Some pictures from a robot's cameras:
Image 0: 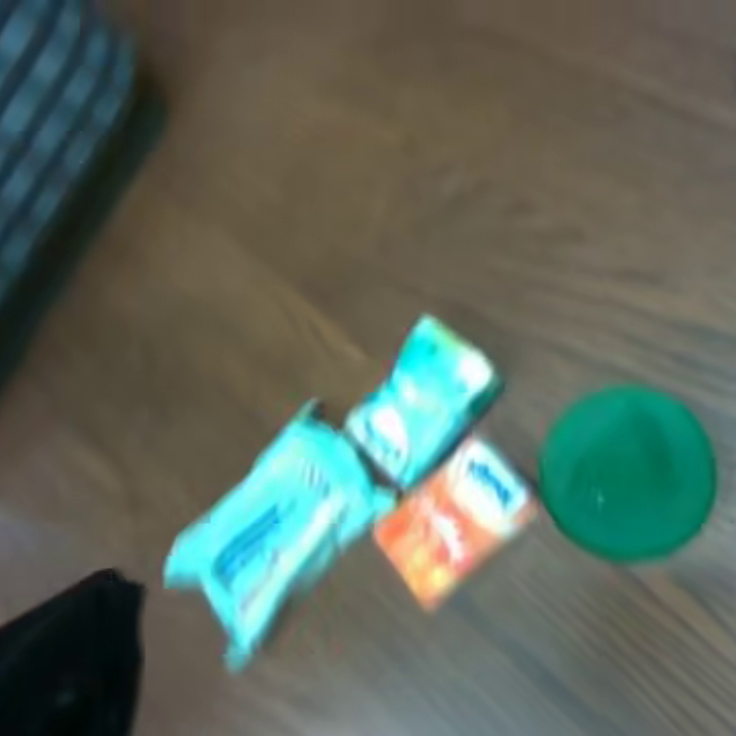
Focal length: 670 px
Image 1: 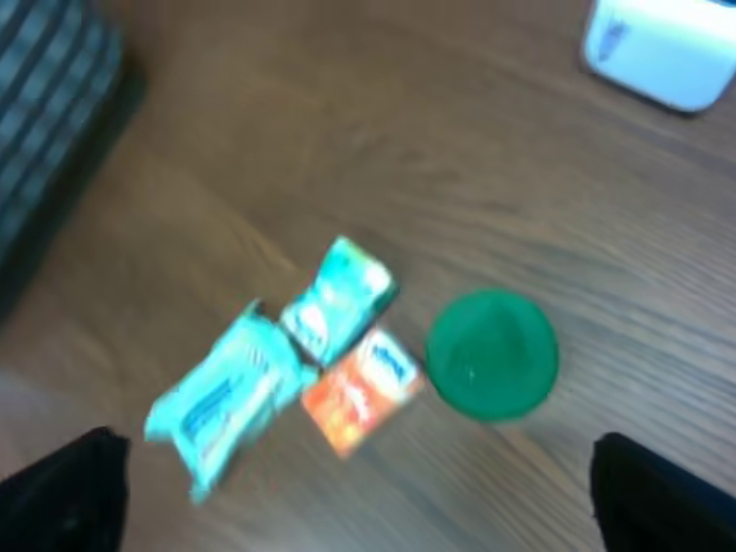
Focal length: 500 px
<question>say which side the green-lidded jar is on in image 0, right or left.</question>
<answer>Right.</answer>
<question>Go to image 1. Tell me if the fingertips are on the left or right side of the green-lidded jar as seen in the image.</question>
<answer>Left.</answer>
